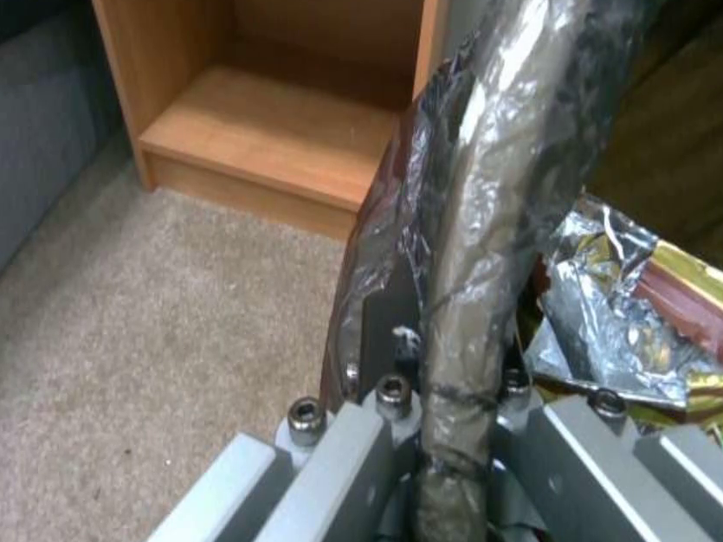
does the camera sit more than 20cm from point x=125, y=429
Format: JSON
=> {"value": true}
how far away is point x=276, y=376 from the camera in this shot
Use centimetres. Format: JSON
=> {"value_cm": 44.9}
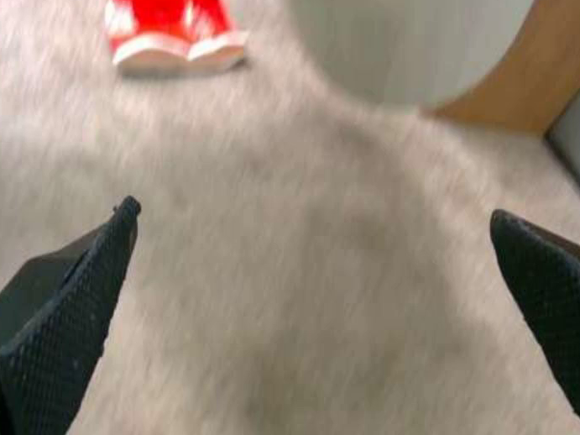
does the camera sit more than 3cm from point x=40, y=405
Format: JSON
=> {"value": true}
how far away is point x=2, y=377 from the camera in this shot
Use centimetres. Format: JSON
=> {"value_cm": 6.6}
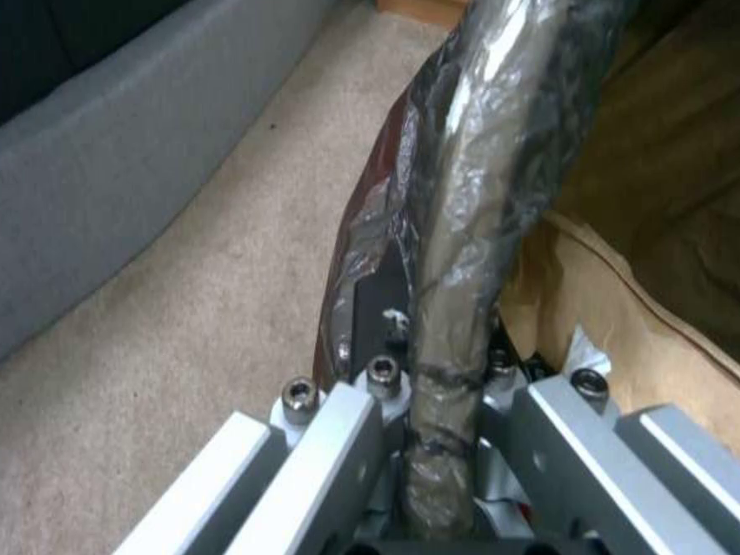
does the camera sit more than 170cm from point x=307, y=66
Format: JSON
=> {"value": false}
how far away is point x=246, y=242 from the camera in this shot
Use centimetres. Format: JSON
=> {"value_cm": 53.6}
